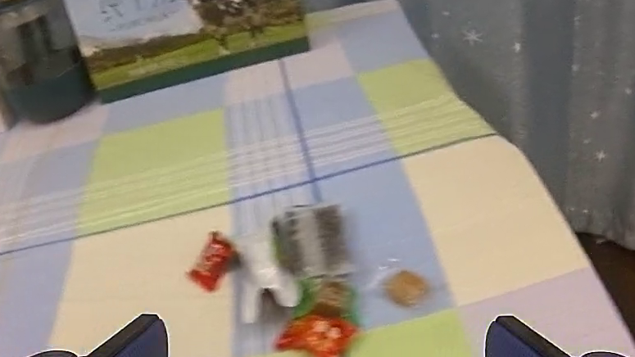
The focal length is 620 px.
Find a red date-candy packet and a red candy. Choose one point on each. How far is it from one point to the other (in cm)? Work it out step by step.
Red date-candy packet: at (207, 271), depth ≈ 44.7 cm
Red candy: at (326, 337), depth ≈ 37.1 cm
Gap across the image ≈ 9.3 cm
Depth gap = 44.7 - 37.1 = 7.6 cm
Total distance = sqrt(gap across the image^2 + depth gap^2) = sqrt(9.3^2 + 7.6^2) = 12.0 cm
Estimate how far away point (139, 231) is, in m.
0.517
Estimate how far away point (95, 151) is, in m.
0.649
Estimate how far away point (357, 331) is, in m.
0.381
